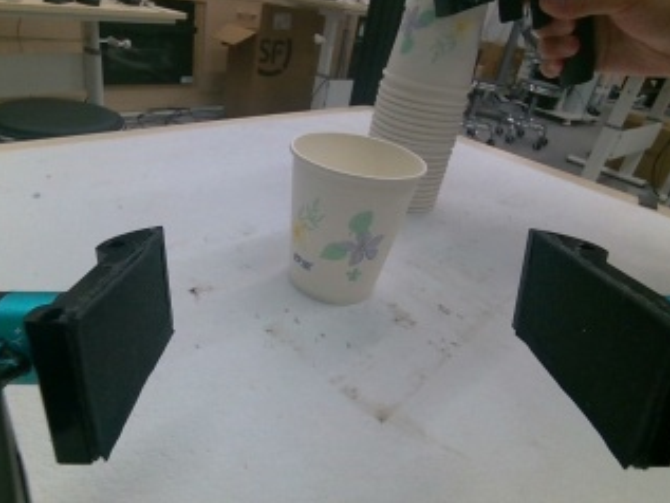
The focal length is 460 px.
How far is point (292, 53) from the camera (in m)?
2.521
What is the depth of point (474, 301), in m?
0.287
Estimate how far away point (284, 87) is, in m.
2.597
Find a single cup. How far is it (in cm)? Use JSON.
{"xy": [351, 218], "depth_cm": 22.9}
